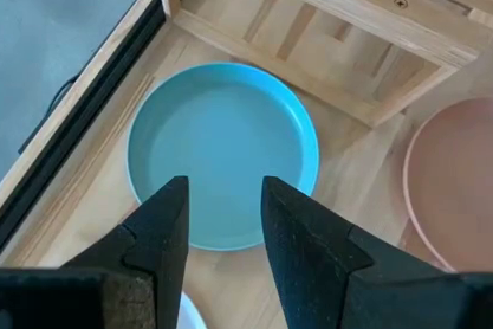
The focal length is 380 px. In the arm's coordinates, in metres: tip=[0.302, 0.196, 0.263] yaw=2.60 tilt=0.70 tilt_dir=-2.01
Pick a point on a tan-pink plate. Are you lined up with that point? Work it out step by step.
Tan-pink plate: pixel (488, 155)
Spot straight below the gripper: (230, 243)
Gap right in the image: about 0.258 m
Gap up in the image: about 0.083 m
Image right, in the arm's axes = (cos(yaw), sin(yaw)) = (cos(2.60), sin(2.60)) = (-0.857, 0.516)
Image up, in the arm's axes = (-sin(yaw), cos(yaw)) = (-0.516, -0.857)
Move = gap right * image right + gap up * image up = 0.258 * (-0.857, 0.516) + 0.083 * (-0.516, -0.857) = (-0.264, 0.062) m
Target = tip + move = (0.302, 0.196) + (-0.264, 0.062) = (0.038, 0.258) m
Distance to move = sqrt((-0.264)^2 + 0.062^2) = 0.271 m
Lined up (within 0.02 m)? 0.271 >= 0.02, so no
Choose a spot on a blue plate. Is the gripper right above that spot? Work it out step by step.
Blue plate: pixel (222, 131)
Spot straight below the gripper: (230, 243)
Gap right in the image: about -0.004 m
Gap up in the image: about 0.112 m
Image right, in the arm's axes = (cos(yaw), sin(yaw)) = (cos(2.60), sin(2.60)) = (-0.857, 0.516)
Image up, in the arm's axes = (-sin(yaw), cos(yaw)) = (-0.516, -0.857)
Move = gap right * image right + gap up * image up = -0.004 * (-0.857, 0.516) + 0.112 * (-0.516, -0.857) = (-0.054, -0.098) m
Target = tip + move = (0.302, 0.196) + (-0.054, -0.098) = (0.248, 0.098) m
Distance to move = sqrt((-0.054)^2 + (-0.098)^2) = 0.112 m
Lined up (within 0.02 m)? 0.112 >= 0.02, so no
